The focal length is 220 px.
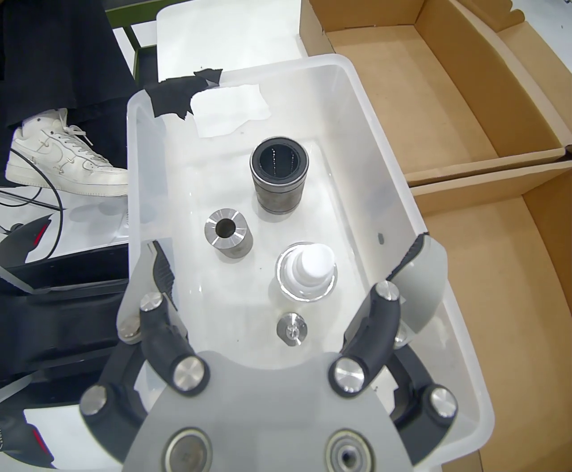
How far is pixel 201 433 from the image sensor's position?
0.046 meters

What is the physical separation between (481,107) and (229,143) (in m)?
0.339

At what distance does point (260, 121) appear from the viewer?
23.0 cm

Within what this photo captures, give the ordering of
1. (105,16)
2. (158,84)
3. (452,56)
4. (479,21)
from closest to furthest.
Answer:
1. (158,84)
2. (452,56)
3. (479,21)
4. (105,16)

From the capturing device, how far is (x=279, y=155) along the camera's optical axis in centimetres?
20.3

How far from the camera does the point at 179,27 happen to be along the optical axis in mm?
354

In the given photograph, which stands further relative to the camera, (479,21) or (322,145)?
(479,21)

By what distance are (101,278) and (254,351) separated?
59.5 cm

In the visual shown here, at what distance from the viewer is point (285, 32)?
34.0 centimetres

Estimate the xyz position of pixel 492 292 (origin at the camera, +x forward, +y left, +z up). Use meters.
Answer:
(0.208, -0.226, -0.073)

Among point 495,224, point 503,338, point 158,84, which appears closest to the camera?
point 158,84

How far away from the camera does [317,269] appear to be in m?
0.090

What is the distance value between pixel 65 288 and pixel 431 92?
2.843 ft

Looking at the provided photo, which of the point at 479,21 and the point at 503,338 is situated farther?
the point at 479,21

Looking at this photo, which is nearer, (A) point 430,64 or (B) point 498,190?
(B) point 498,190

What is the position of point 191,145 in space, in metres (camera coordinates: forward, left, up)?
(0.242, 0.101, 0.090)

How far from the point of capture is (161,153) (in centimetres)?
21.8

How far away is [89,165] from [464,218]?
1.815ft

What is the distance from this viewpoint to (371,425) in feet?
0.155

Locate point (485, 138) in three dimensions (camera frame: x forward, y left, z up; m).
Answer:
(0.265, -0.277, 0.115)

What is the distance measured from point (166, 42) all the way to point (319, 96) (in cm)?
31.9

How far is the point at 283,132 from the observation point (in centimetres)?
25.3

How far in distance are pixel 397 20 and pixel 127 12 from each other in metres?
0.801
